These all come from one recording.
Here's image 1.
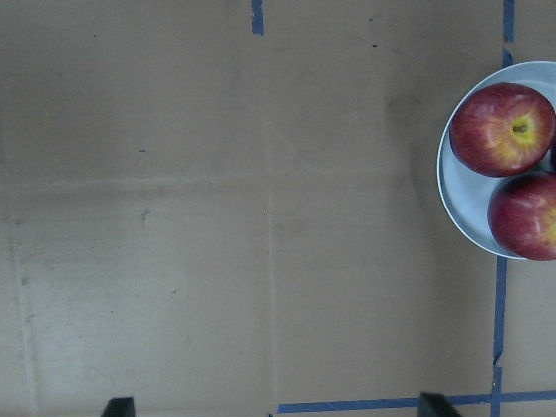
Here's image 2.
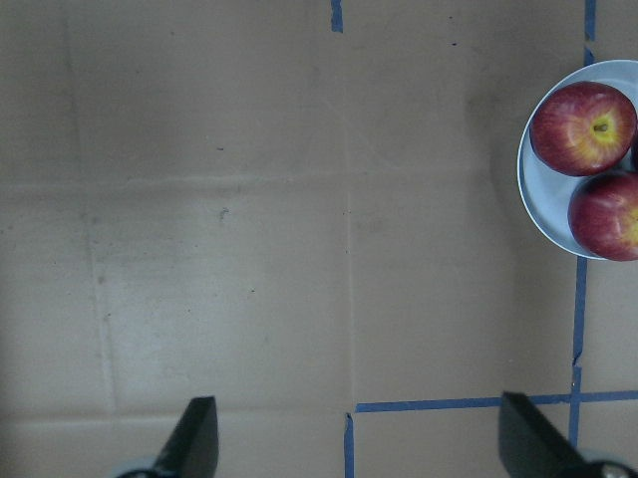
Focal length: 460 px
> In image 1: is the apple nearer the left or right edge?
right
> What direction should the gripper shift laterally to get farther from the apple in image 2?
left
